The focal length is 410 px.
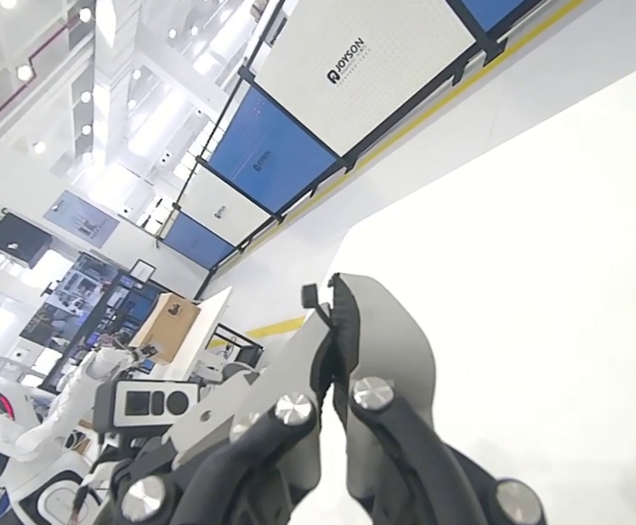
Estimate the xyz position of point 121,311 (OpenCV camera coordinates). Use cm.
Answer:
(-184.5, 48.8, 374.5)

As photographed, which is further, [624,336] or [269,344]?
[269,344]

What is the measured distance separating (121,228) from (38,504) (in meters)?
4.547

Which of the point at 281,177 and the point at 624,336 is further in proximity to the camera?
the point at 281,177

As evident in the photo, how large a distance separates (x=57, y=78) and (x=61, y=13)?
771mm

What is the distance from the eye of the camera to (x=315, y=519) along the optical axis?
35.7 cm

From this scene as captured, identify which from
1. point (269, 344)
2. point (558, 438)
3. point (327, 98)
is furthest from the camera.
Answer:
point (327, 98)

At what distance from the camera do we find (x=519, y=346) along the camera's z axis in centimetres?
28.8

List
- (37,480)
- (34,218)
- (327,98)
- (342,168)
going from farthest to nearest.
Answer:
(34,218) → (342,168) → (327,98) → (37,480)

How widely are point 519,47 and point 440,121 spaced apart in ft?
1.624

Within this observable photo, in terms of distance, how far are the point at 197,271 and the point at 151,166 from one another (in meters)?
1.554

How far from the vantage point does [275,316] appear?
9.316 feet

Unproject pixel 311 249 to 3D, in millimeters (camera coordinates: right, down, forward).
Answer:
(-6, -84, 2958)

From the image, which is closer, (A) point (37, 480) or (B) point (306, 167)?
(A) point (37, 480)

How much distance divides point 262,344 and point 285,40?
2.036 meters

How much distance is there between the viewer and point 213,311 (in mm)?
1664

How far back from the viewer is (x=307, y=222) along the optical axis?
343.3cm

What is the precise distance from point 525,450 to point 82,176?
6487 millimetres

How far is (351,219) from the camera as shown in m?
2.651

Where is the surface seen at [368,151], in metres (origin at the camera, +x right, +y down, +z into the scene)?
(0.441, -0.854, 3.124)

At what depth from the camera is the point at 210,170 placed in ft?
13.534

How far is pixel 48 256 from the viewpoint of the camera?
211.01 inches

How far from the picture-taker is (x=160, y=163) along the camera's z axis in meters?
5.626
